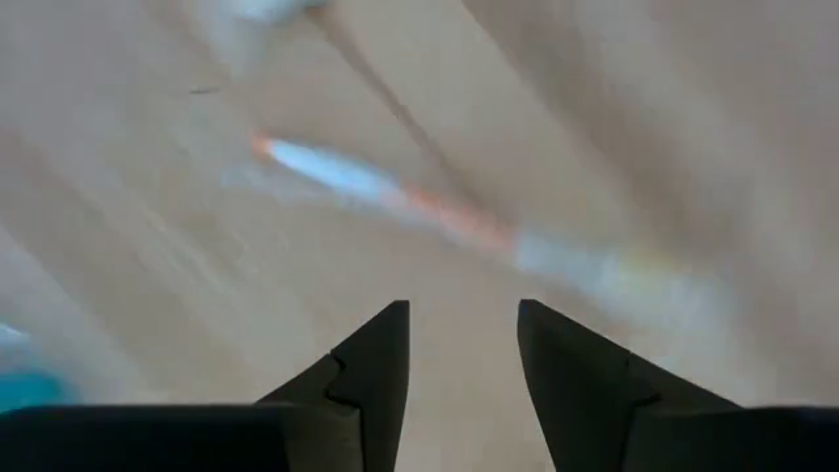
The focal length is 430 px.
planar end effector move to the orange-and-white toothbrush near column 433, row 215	left 0.006 m; up 0.004 m
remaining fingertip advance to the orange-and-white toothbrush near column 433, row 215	0.074 m
